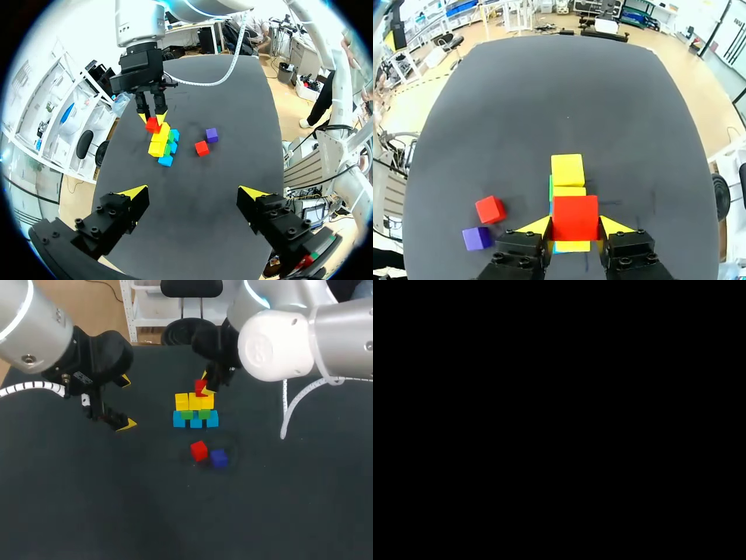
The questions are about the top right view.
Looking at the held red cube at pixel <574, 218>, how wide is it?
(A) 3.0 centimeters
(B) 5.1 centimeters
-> A
